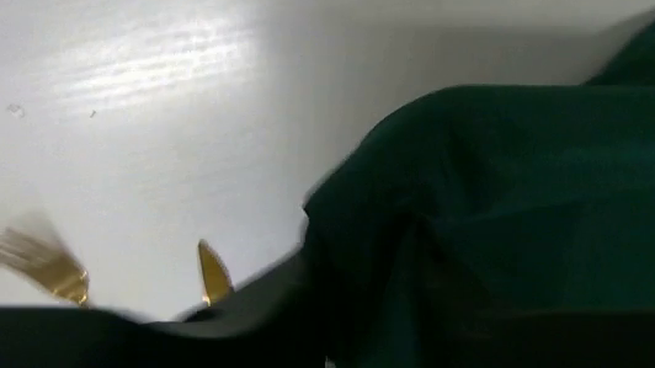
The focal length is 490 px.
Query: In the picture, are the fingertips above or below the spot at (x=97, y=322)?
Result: In the picture, the fingertips are above the spot at (x=97, y=322).
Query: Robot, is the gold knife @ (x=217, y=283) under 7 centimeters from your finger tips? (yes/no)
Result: no
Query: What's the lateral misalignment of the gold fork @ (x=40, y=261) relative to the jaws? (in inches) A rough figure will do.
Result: Roughly 7 inches to the left for the gold fork @ (x=40, y=261).
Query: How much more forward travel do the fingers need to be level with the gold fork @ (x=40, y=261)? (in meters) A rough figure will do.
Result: Approximately 0.04 meters.
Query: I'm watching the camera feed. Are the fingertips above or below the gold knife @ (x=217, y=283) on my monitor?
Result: The fingertips appear above the gold knife @ (x=217, y=283) in the image.
